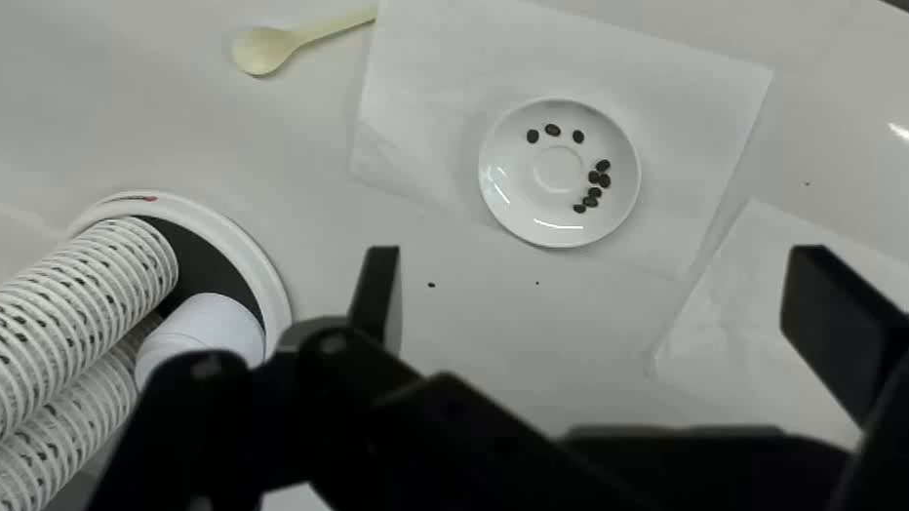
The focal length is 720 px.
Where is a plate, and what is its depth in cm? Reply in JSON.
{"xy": [557, 163], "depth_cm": 53.6}
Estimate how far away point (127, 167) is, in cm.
64.0
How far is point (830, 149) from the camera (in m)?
0.495
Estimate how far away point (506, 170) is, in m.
0.546
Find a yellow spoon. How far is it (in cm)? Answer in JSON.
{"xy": [262, 46], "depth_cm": 56.1}
